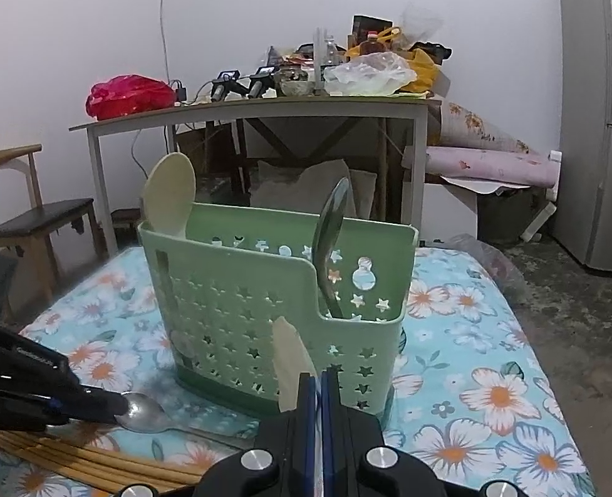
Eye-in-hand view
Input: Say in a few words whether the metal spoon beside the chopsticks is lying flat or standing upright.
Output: Lying flat on the table
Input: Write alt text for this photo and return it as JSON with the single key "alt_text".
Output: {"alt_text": "A perforated utensil holder with spoons stands on a floral tablecloth, with robot grippers in the foreground and a cluttered desk behind."}
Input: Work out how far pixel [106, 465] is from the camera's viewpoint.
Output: 8.1 inches
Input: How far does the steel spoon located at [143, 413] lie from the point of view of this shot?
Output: 9.9 inches
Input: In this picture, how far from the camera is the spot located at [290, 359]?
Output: 5.6 inches
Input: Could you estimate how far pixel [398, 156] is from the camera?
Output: 72.2 inches
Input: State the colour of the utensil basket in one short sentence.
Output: The utensil basket is light green.
